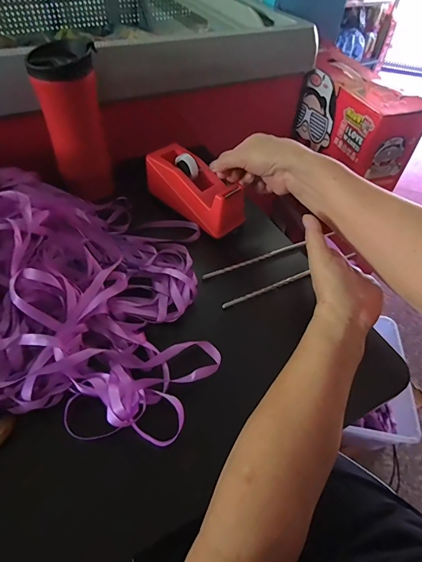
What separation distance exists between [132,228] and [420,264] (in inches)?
13.82

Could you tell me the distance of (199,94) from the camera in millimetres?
589

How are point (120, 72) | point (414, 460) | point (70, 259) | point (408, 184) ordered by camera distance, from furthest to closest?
point (408, 184) → point (414, 460) → point (120, 72) → point (70, 259)

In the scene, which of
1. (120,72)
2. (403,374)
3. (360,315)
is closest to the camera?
(360,315)

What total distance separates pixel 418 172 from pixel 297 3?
77.95 inches

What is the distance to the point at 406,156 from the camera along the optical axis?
1.970ft

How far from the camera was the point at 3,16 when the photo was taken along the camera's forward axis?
1070 mm

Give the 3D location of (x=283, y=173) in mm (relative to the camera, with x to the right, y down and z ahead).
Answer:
(82, -122, 402)

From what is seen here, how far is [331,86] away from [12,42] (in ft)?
2.885

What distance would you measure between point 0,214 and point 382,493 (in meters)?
0.626

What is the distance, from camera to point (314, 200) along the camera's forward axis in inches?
15.49

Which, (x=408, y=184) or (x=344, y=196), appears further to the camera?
(x=408, y=184)

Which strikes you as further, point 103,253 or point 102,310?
point 103,253

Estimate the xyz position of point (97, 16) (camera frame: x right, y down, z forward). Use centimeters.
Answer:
(-37.4, -87.1, 117.0)

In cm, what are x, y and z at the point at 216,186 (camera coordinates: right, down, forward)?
(0.7, -13.1, 49.2)

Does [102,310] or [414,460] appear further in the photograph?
[414,460]

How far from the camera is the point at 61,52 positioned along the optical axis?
43.8cm

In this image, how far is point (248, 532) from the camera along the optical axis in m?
0.225

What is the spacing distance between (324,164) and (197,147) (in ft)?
1.053

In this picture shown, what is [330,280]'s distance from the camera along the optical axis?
342 mm

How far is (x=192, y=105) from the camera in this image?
595 mm

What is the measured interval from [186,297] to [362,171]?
0.405 m

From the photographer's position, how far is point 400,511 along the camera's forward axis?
482mm
